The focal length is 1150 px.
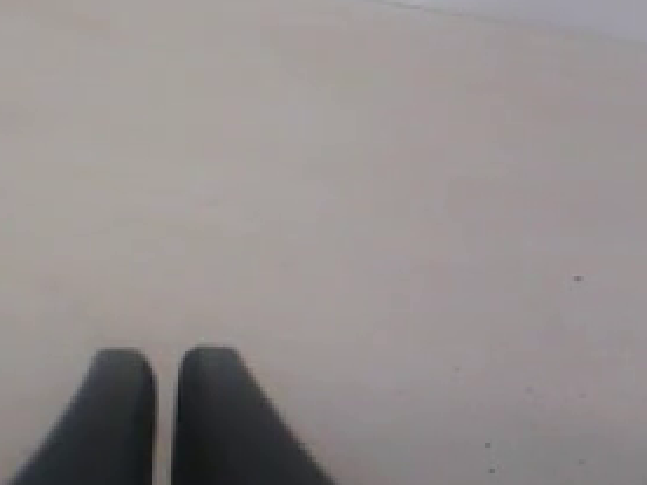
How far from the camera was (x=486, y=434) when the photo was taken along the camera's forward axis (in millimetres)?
420

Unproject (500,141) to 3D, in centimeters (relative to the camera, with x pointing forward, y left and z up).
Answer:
(60.5, -9.0, 5.2)

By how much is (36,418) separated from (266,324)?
0.10m

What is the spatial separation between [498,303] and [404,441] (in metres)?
0.10

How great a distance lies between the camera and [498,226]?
53.6 centimetres

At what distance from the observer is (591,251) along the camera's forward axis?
1.761 ft

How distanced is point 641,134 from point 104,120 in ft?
0.97

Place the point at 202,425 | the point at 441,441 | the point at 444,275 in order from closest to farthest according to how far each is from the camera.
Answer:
the point at 202,425 < the point at 441,441 < the point at 444,275

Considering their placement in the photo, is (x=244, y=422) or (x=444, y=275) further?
(x=444, y=275)

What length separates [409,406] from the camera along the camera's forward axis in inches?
16.59

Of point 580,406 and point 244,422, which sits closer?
point 244,422

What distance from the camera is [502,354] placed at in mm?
460

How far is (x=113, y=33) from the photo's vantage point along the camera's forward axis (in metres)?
0.60

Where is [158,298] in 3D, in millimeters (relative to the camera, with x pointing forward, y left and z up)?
(432, 62, -21)

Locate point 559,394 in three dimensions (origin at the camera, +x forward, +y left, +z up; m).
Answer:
(0.449, -0.086, -0.056)

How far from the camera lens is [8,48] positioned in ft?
1.83

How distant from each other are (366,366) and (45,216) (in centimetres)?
14.0

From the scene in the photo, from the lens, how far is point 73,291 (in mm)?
423

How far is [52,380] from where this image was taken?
0.39m

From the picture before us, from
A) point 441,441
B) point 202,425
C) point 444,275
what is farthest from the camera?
point 444,275

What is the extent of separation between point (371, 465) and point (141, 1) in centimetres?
34.3

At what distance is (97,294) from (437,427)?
5.16 inches
